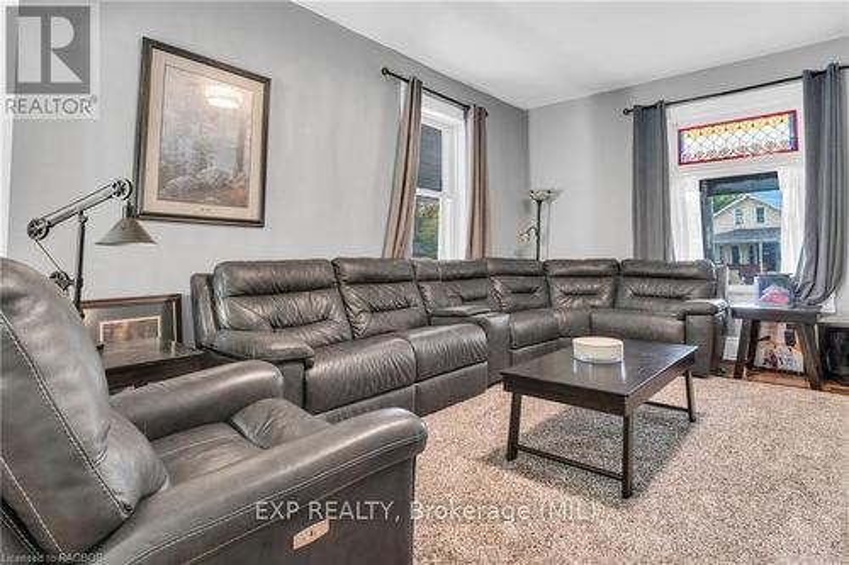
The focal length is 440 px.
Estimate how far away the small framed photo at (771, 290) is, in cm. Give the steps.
Edges: (755, 288), (793, 288)
True span ≈ 32.6 cm
Apparent span = 793 - 755 = 38 px
Distance from the camera = focal length * true span / apparent span = 440 * 32.6 / 38 = 377.5 cm
